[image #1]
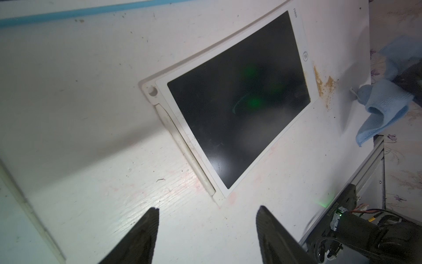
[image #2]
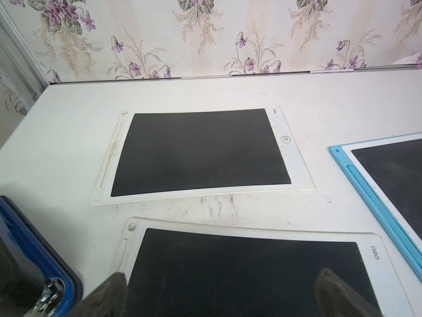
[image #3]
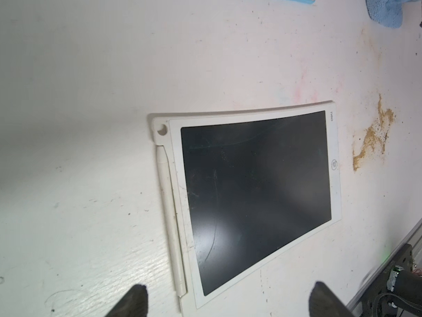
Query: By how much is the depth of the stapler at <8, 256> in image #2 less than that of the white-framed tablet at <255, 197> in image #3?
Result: 4.6 in.
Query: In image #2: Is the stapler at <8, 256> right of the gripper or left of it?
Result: Left.
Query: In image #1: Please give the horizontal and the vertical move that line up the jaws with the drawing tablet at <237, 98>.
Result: Right by 1.5 in; up by 1.4 in.
